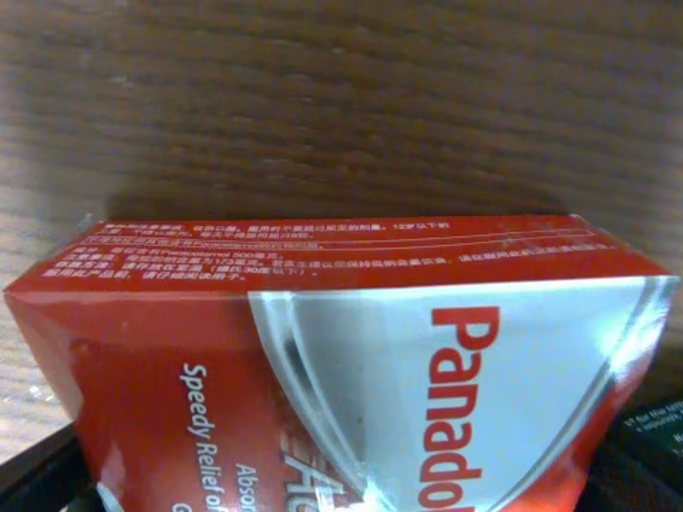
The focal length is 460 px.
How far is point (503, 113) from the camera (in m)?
0.08
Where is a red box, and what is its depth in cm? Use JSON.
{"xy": [355, 363], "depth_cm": 5.9}
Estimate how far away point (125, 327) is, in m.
0.06
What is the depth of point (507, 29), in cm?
7.3
